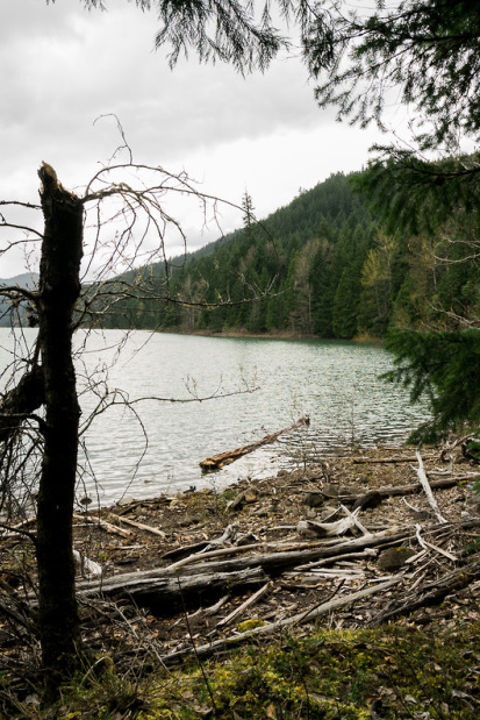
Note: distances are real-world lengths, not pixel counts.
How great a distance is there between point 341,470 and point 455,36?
10.0 m

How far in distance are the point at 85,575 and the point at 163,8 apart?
5.49m

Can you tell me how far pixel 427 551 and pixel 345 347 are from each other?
49.9 metres

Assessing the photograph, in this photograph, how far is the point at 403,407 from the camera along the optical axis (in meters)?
19.8

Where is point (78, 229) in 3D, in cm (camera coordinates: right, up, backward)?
(-95, 77, -270)

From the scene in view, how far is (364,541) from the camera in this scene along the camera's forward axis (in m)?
5.75

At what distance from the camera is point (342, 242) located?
7466 cm

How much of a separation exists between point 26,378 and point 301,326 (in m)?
73.2

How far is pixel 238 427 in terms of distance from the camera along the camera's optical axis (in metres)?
16.8

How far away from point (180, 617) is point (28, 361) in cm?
318

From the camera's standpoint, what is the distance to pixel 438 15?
8.69ft

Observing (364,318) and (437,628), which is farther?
(364,318)

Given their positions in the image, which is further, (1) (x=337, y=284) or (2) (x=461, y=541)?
(1) (x=337, y=284)

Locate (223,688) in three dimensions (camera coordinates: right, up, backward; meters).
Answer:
(-0.09, -1.79, -2.50)

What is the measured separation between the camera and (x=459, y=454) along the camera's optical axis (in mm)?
11537

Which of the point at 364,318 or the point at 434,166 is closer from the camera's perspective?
the point at 434,166

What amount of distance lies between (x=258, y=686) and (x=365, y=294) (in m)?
62.9

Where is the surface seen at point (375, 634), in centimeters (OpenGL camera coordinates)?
(96, -193, -317)

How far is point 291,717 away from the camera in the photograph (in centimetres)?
223

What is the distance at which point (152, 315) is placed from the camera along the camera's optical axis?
339 centimetres

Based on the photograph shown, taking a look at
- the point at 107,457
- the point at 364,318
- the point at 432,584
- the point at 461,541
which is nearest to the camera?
the point at 432,584

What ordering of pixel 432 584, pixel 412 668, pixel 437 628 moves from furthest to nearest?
pixel 432 584, pixel 437 628, pixel 412 668

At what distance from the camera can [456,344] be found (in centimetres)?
285
